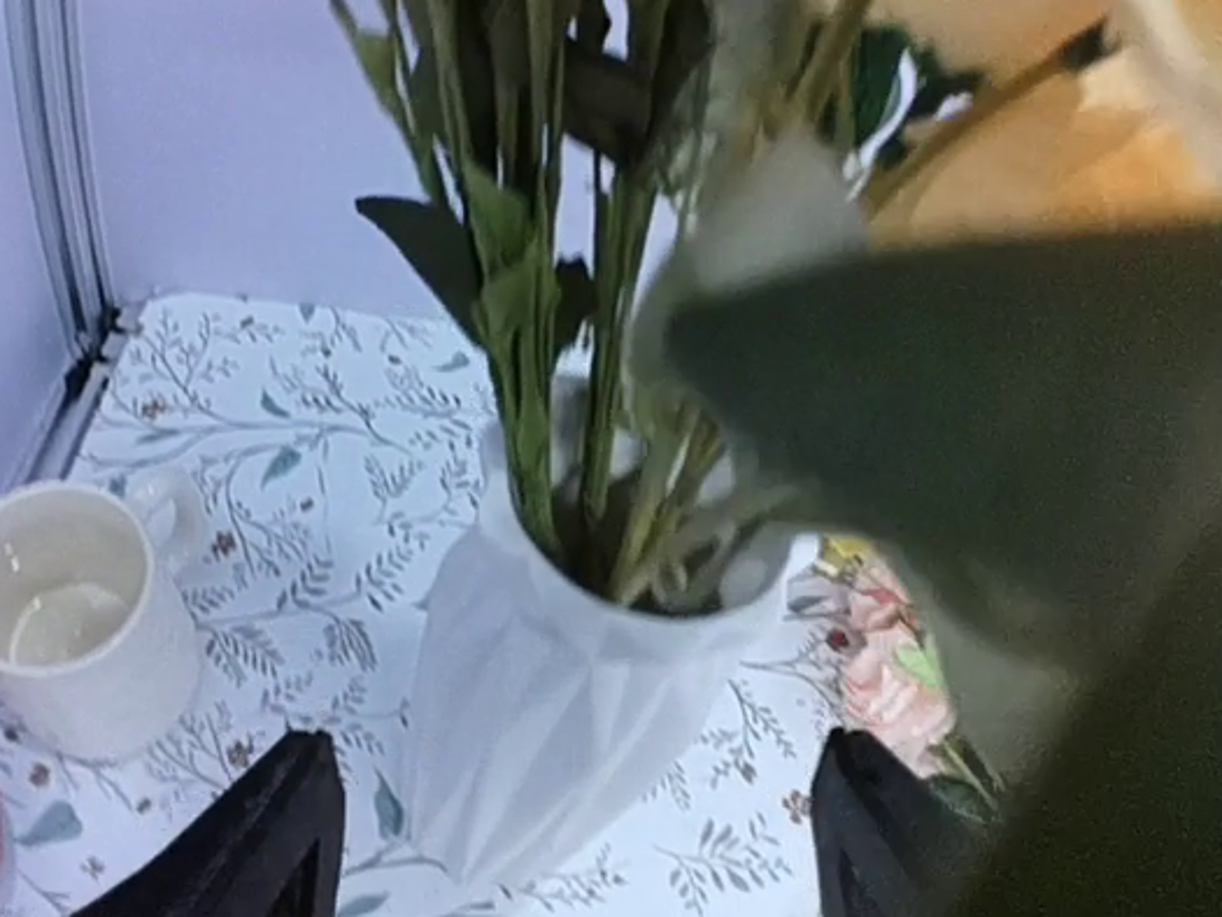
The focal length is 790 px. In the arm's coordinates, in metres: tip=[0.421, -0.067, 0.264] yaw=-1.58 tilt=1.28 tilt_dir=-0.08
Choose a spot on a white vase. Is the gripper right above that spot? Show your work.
White vase: pixel (559, 701)
Spot straight below the gripper: below the picture
Error right in the picture ≈ 0.010 m
Error up in the picture ≈ 0.035 m
Picture right, in the arm's axes = (cos(yaw), sin(yaw)) = (cos(-1.58), sin(-1.58)) = (-0.009, -1.000)
Picture up, in the arm's axes = (-sin(yaw), cos(yaw)) = (1.000, -0.009)
Move = error right × picture right + error up × picture up = 0.010 × (-0.009, -1.000) + 0.035 × (1.000, -0.009) = (0.035, -0.010) m
Target = tip + move = (0.421, -0.067) + (0.035, -0.010) = (0.456, -0.077) m
Distance to move = √(0.035² + (-0.010)²) = 0.036 m
Lined up (within 0.02 m)? 0.036 ≥ 0.02, so no
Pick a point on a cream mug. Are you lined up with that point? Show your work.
Cream mug: pixel (61, 592)
Spot straight below the gripper: below the picture
Error right in the picture ≈ -0.194 m
Error up in the picture ≈ 0.124 m
Picture right, in the arm's axes = (cos(yaw), sin(yaw)) = (cos(-1.58), sin(-1.58)) = (-0.009, -1.000)
Picture up, in the arm's axes = (-sin(yaw), cos(yaw)) = (1.000, -0.009)
Move = error right × picture right + error up × picture up = -0.194 × (-0.009, -1.000) + 0.124 × (1.000, -0.009) = (0.126, 0.193) m
Target = tip + move = (0.421, -0.067) + (0.126, 0.193) = (0.547, 0.126) m
Distance to move = √(0.126² + 0.193²) = 0.230 m
Lined up (within 0.02 m)? 0.230 ≥ 0.02, so no
